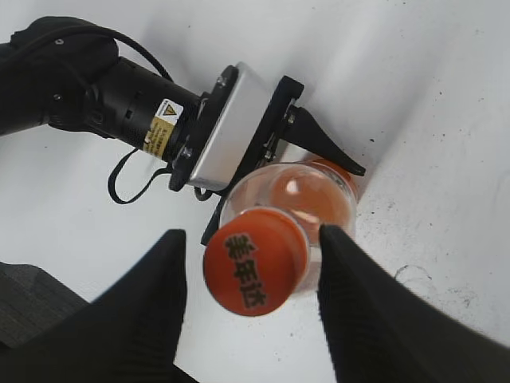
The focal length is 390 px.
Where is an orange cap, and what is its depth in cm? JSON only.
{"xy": [256, 257], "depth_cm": 11.2}
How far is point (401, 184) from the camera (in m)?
0.33
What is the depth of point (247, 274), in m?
0.11
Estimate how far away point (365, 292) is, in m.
0.08
